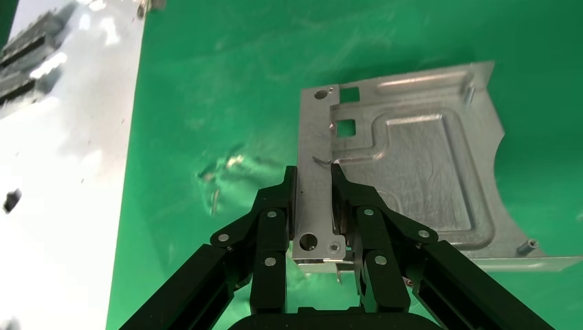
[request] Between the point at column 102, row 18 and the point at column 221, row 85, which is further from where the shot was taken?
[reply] The point at column 102, row 18
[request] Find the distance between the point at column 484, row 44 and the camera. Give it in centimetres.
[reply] 21.3 cm
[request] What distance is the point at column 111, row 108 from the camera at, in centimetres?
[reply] 44.5 cm
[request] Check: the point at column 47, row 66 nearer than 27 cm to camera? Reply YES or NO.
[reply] NO
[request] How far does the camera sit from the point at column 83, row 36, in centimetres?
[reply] 51.8 cm
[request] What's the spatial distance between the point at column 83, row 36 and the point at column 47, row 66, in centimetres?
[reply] 8.3 cm
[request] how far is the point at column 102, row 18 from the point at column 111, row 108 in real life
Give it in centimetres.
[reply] 19.9 cm
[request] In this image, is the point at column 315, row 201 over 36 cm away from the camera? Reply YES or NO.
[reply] NO
